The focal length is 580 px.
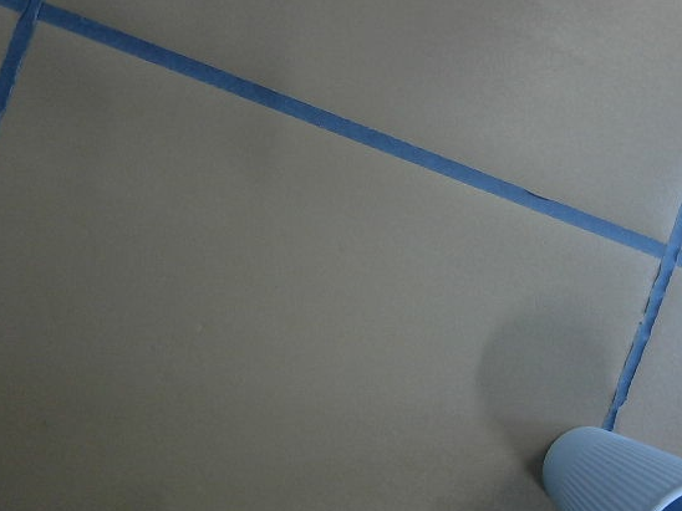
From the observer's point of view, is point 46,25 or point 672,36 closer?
point 46,25

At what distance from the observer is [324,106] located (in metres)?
0.329

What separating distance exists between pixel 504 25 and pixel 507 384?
0.216 m

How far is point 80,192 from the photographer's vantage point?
1.034 ft

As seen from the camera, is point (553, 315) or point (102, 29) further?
point (553, 315)

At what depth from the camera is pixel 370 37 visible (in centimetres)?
33.0

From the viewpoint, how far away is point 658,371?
366mm

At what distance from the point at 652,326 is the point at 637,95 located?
0.145m

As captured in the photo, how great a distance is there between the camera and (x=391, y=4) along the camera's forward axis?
0.331 metres

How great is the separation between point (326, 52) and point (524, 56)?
0.118 m

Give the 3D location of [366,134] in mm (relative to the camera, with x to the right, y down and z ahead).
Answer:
(15, -70, 333)

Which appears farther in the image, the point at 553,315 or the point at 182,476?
the point at 553,315

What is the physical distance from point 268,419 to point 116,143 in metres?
0.177

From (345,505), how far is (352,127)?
222 mm

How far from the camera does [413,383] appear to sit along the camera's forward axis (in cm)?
34.5

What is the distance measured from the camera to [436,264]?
0.343m

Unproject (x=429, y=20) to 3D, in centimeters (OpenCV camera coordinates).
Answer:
(5.2, -13.7, 33.4)

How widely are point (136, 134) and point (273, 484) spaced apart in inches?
8.38

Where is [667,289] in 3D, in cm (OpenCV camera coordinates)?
(20.6, 2.1, 36.3)

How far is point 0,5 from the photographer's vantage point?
12.00 inches

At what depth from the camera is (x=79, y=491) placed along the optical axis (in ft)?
1.063
